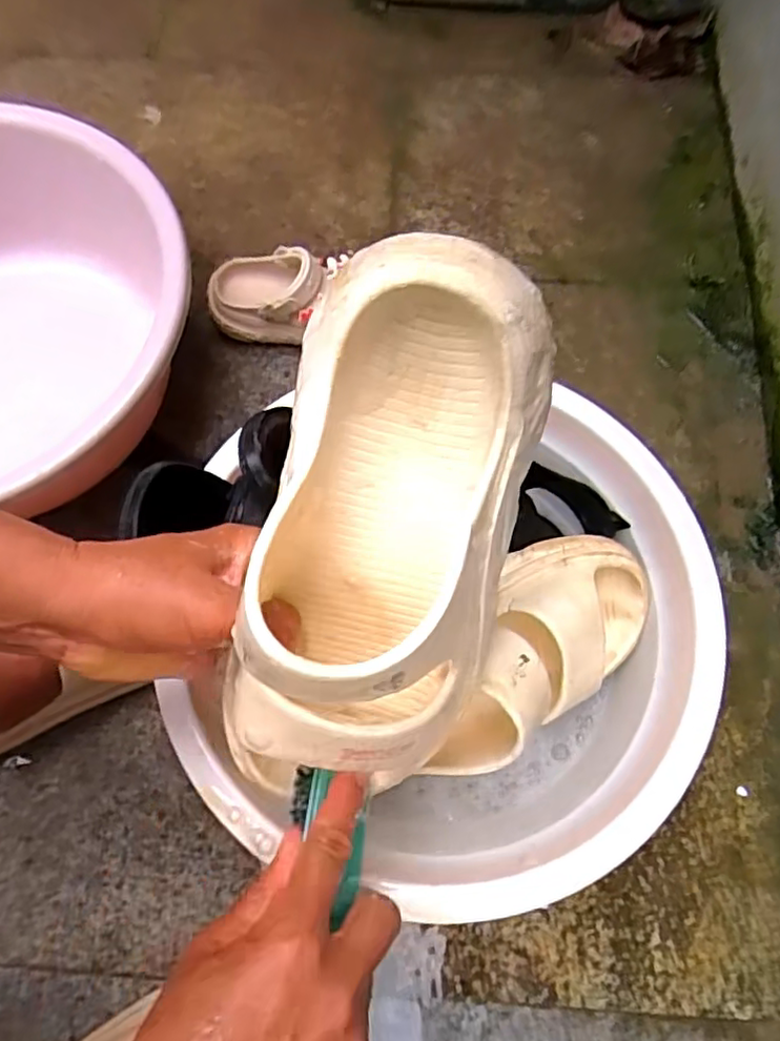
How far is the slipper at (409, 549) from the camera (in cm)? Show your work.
Edge pixels: (420, 233), (283, 795)
True size parallel to the image plane ≈ 24.1 cm
Size in pixels = √((420 − 283)² + (795 − 233)²) = 578 px
Focal length ≈ 680 px
Depth = focal length × true size ÷ size in pixels = 680 × 24.1 ÷ 578 = 28.4 cm
